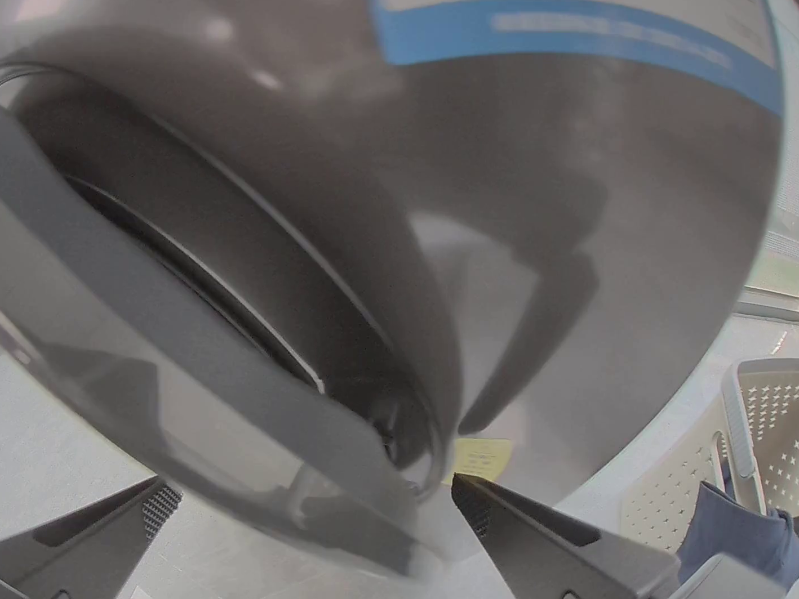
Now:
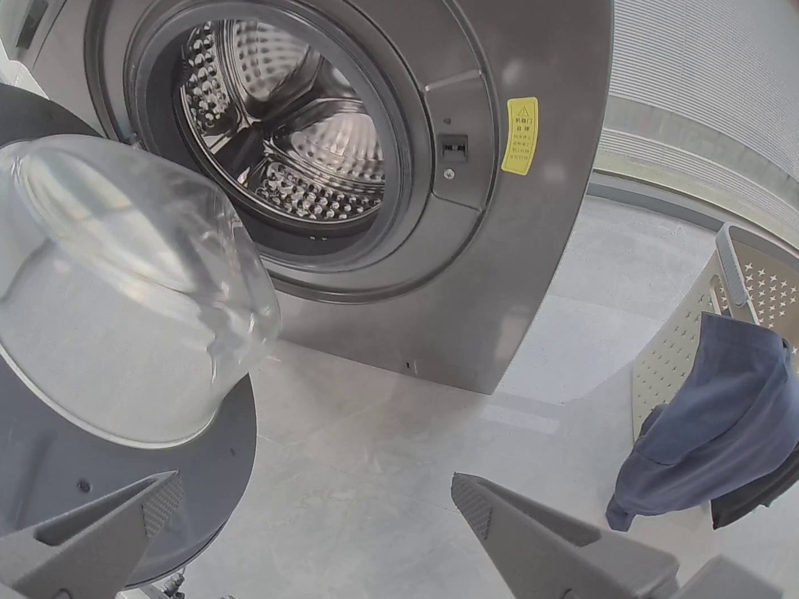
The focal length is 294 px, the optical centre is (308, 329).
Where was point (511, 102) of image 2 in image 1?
[462, 441]
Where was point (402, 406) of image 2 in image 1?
[362, 572]
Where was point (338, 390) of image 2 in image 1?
[293, 550]
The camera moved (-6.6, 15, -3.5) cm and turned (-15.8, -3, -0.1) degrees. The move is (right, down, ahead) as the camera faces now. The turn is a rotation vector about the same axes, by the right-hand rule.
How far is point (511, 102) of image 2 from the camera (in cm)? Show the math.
Match in image 1: (462, 441)
Lens distortion: too large to triangulate
Depth ≈ 12.8 cm
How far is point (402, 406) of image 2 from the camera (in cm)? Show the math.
Match in image 1: (362, 572)
Lens distortion: too large to triangulate
Depth ≈ 55.8 cm
